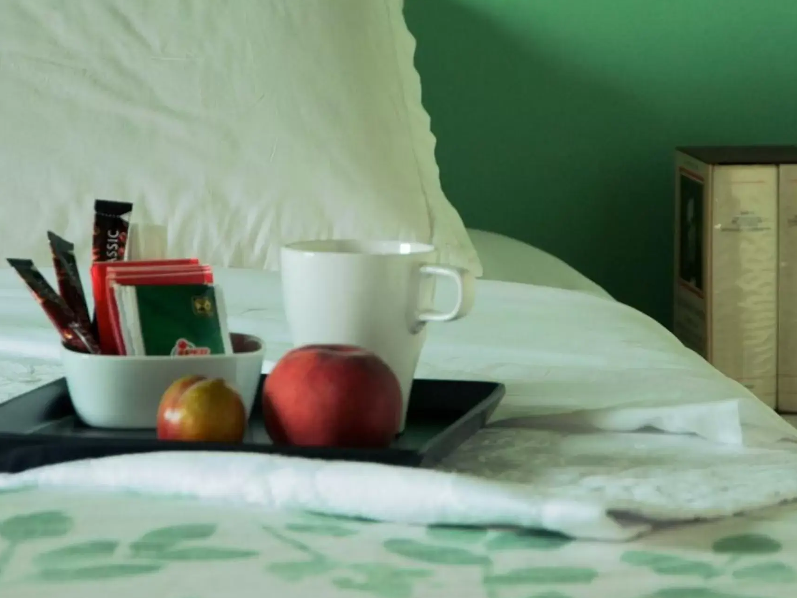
the depth at the white ceramic bowl? About 1.09 meters
Depth estimate for the white coffee mug, please. About 1.11 meters
Can you tell how far the black tray located at [74, 438] is from the camera? About 1.05 meters
closer one? the surface at [333, 171] / the surface at [651, 117] The surface at [333, 171]
